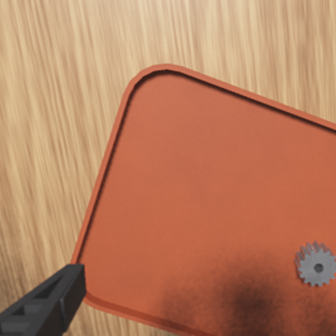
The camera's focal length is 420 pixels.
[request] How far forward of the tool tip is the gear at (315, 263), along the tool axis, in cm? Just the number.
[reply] 18.2
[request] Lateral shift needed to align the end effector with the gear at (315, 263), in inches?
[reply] right: 2.9
